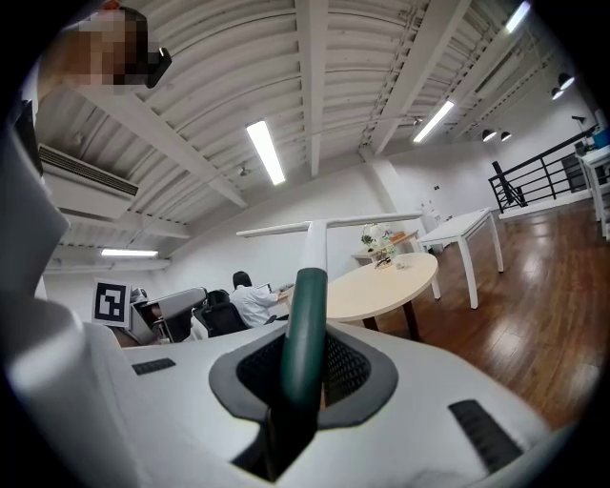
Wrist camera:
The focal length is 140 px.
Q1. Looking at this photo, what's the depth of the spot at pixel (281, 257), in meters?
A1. 3.060 m

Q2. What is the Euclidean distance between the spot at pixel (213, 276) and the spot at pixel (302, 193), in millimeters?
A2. 2864 mm

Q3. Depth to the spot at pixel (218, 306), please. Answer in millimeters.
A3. 1122 mm

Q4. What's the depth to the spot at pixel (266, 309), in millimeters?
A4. 1629 mm

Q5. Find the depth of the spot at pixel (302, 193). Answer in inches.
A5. 123.4 in

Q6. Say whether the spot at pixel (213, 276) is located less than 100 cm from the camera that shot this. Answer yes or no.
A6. No

